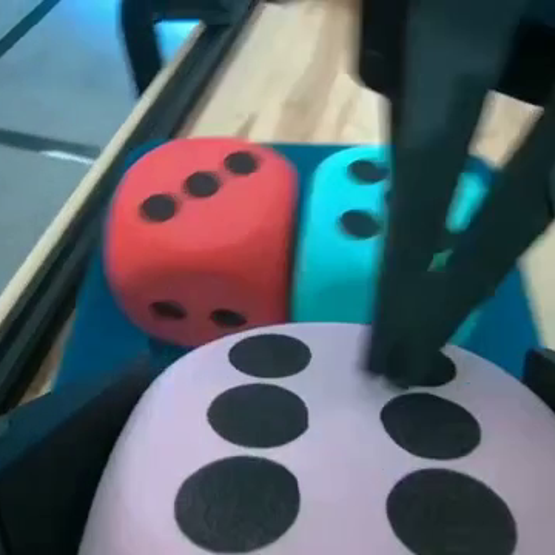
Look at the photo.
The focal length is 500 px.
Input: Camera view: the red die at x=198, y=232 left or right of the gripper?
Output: left
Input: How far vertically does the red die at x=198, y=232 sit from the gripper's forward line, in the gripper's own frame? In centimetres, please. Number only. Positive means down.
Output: -0.5
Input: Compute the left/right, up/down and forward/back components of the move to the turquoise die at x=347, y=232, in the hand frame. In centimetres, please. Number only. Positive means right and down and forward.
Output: 0.8, -0.5, 10.2
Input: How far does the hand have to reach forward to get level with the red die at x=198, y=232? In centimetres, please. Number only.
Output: 10.1
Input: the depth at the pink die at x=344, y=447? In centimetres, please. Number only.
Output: 7.6
